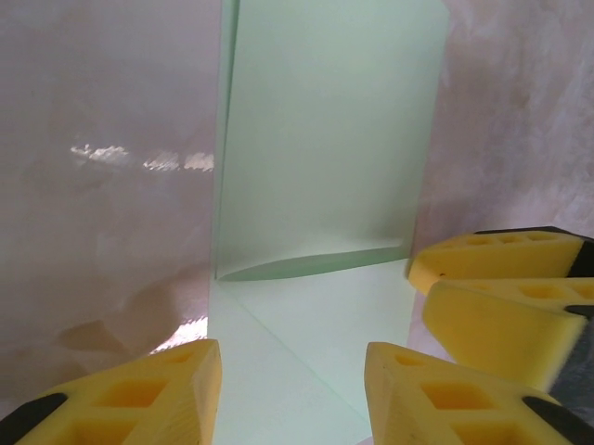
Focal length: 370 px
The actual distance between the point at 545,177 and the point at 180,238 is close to 25.5 cm.
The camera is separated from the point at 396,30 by 12.8 cm.
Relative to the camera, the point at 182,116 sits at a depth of 9.0 cm.
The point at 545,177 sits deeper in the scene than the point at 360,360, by 8.8 cm.
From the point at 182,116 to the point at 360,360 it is 12.4 cm.
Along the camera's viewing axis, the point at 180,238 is 9.7 cm out.
